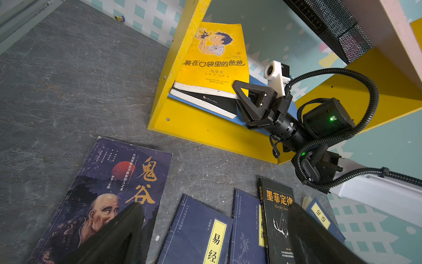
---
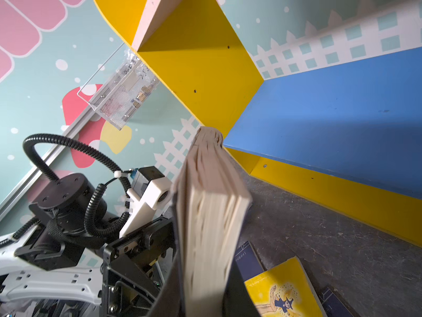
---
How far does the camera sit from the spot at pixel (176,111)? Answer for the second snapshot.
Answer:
74.4 cm
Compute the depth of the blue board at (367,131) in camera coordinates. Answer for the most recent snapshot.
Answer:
22.7 cm
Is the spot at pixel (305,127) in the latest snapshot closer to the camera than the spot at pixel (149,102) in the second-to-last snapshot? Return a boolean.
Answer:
true
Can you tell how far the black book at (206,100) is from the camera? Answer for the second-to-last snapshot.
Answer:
28.7 cm
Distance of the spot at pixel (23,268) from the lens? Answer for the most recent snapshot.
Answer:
28.7 cm
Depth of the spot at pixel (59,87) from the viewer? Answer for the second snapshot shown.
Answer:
53.8 cm
